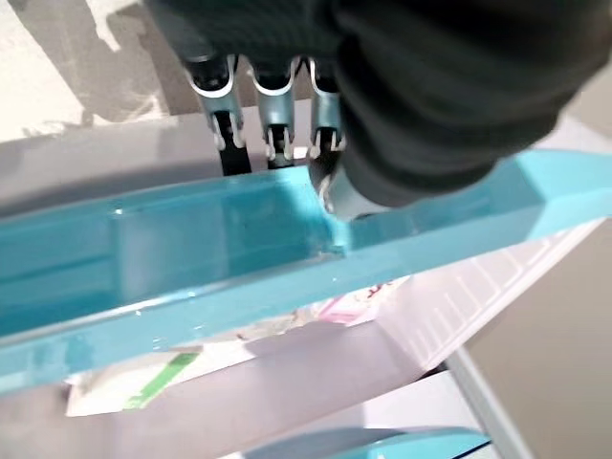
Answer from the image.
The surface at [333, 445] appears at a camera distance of 0.270m.
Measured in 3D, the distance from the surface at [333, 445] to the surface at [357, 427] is 0.028m.
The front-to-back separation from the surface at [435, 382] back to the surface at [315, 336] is 0.056m.
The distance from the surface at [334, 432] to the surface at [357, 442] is 0.022m.
